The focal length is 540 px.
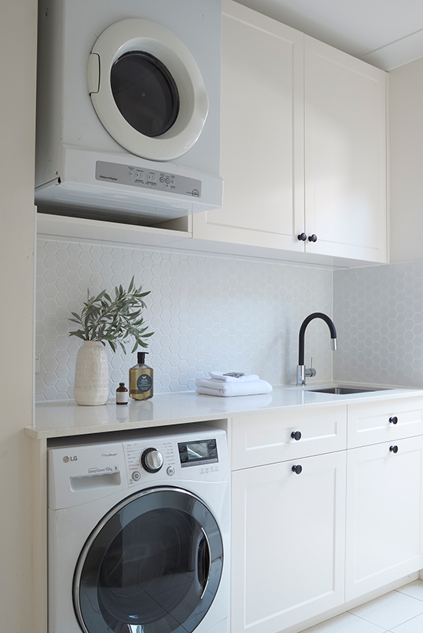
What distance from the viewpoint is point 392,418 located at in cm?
243

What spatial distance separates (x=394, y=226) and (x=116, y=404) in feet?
5.85

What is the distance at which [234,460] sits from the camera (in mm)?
1843

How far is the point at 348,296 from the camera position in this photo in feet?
10.2

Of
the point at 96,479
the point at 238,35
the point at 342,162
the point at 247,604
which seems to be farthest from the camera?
the point at 342,162

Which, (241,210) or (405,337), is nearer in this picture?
(241,210)

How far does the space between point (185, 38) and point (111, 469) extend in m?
1.41

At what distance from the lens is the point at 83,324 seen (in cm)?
197

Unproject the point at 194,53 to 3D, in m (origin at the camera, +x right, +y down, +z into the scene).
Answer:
(-0.06, -0.89, 1.84)

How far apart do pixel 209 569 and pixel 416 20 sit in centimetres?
243

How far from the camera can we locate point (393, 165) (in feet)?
9.47

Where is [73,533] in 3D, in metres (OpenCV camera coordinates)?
(-0.37, 0.59, 1.44)

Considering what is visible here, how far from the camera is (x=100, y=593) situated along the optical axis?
1473mm

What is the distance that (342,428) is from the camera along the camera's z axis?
2.22m

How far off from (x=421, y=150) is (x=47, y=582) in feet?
8.31

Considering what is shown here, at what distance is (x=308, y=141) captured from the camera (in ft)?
8.15

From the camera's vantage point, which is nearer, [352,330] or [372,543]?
[372,543]

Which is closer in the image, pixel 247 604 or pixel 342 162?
pixel 247 604

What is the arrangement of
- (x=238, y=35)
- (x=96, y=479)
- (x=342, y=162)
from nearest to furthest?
(x=96, y=479) → (x=238, y=35) → (x=342, y=162)

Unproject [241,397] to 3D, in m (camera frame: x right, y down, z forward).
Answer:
(0.13, 0.34, 2.24)

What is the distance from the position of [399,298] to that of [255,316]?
2.52ft

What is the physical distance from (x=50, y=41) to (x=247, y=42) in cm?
94

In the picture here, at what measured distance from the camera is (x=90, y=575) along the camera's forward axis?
1453 millimetres
